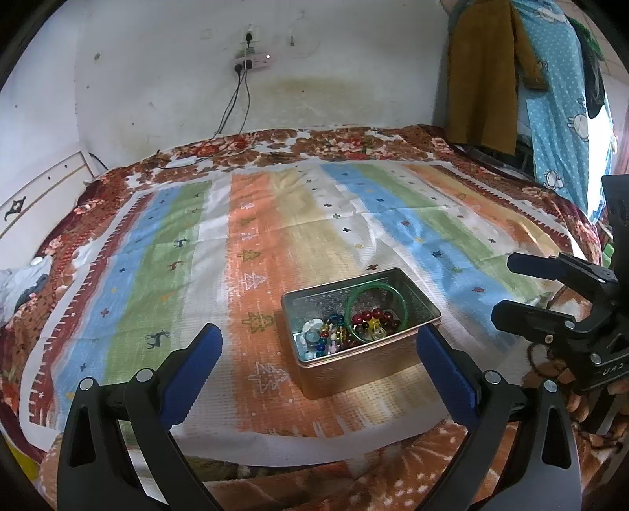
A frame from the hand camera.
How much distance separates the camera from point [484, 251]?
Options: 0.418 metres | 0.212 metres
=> 0.418 metres
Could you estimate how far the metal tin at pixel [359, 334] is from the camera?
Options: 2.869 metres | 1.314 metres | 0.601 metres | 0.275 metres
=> 0.275 metres
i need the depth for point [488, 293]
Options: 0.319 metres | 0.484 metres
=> 0.319 metres
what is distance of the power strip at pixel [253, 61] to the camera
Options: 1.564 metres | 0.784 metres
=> 0.784 metres
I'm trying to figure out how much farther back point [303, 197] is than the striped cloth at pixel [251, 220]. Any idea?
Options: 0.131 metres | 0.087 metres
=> 0.087 metres
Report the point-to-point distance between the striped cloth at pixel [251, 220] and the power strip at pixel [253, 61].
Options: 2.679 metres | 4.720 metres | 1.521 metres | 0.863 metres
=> 0.863 metres
